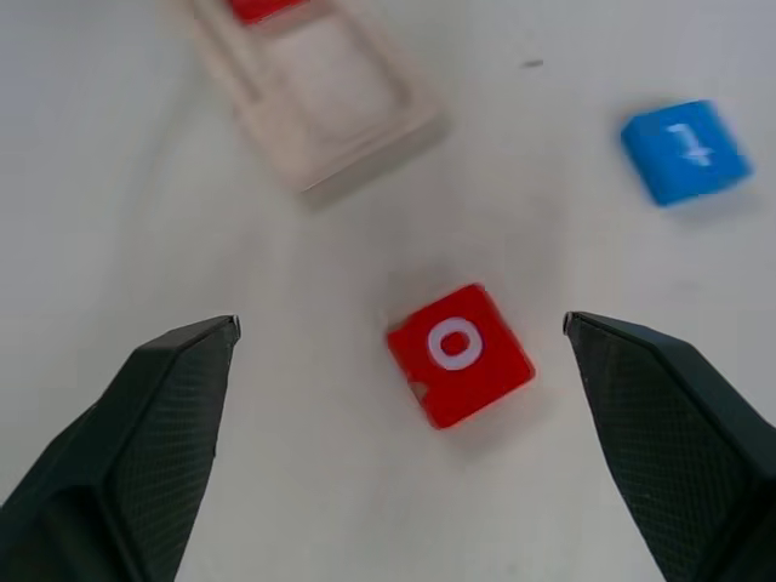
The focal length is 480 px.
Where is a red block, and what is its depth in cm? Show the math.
Position in the image: (458, 357)
Opposite edges: (431, 304), (487, 404)
Apparent size = √((487 − 431)² + (404 − 304)²) = 115 px
True size ≈ 3.4 cm
Depth = focal length × true size / apparent size = 480 × 3.4 / 115 = 14.2 cm
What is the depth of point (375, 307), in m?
0.164
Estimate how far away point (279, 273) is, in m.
0.172
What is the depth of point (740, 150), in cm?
17.0
